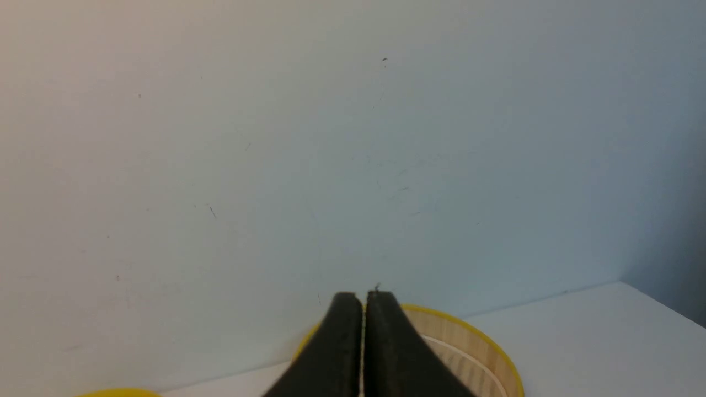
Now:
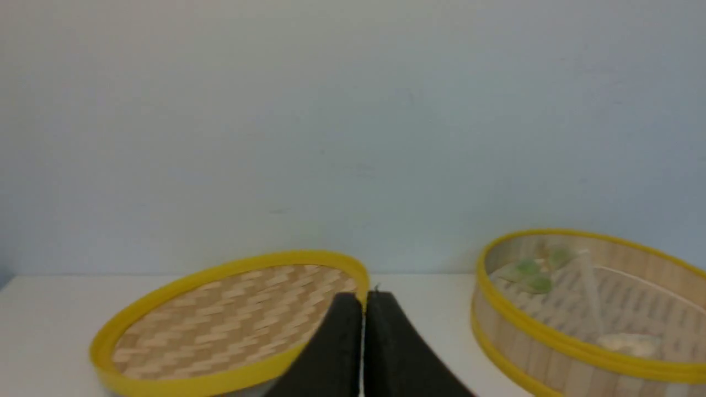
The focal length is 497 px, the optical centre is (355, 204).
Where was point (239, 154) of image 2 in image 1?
[16, 298]
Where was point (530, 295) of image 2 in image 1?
hidden
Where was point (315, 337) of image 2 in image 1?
on the gripper
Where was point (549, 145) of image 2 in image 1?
[351, 232]
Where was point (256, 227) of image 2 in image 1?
[51, 367]
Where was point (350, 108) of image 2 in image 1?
[142, 232]
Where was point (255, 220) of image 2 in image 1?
[48, 360]
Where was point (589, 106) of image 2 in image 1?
[381, 194]
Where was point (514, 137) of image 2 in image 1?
[318, 231]
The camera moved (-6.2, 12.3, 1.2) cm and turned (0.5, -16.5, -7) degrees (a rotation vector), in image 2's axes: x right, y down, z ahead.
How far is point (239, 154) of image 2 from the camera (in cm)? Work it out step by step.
Same point in image 1: (16, 298)
Lens distortion: small
Without the rotation = (16, 298) rotated by (-0.5, 16.5, 7) degrees = (187, 261)
Disparity in y = 261 - 154 = 107 px
Pixels from centre = 261 - 204 = 57 px
Depth = (focal length × move down - pixels from centre × move ahead) / disparity = (497 × 12.3 - 57 × 1.2) / 107 = (6113.1 - 68.4) / 107 = 6044.7 / 107 = 56.5 cm
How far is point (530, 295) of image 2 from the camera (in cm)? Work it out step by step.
Same point in image 1: hidden, so can't triangulate
Depth ≈ 57.0 cm
